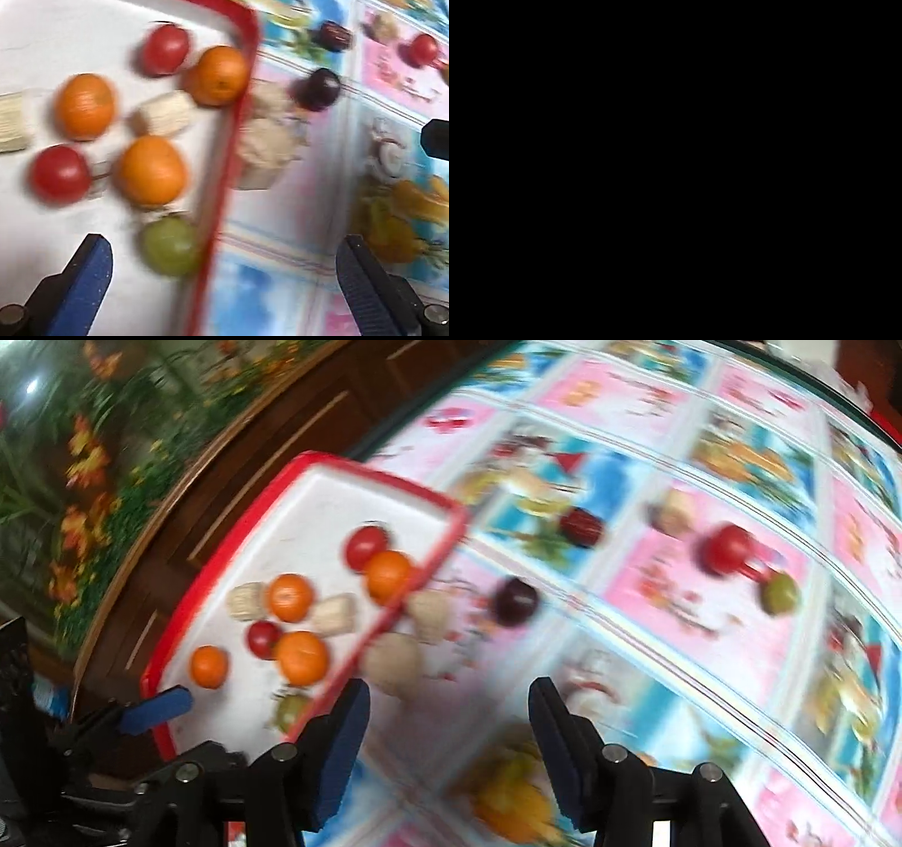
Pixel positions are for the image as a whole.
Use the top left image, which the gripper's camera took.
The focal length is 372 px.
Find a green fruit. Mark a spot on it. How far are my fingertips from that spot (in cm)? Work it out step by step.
Where the fingertips would meet: at (224, 237), depth ≈ 13.1 cm
Green fruit: at (170, 246), depth ≈ 15.5 cm
Forward = object depth - fingertip depth = 15.5 - 13.1 = 2.4 cm
Right of the fingertips ≈ -2.3 cm
Down from the fingertips ≈ 1.1 cm
Straight-line distance = √(forward² + right² + down²) = √(2.4² + (-2.3)² + 1.1²) = 3.5 cm
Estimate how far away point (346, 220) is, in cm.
21.1
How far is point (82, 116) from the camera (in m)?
0.171
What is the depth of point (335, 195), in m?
0.218
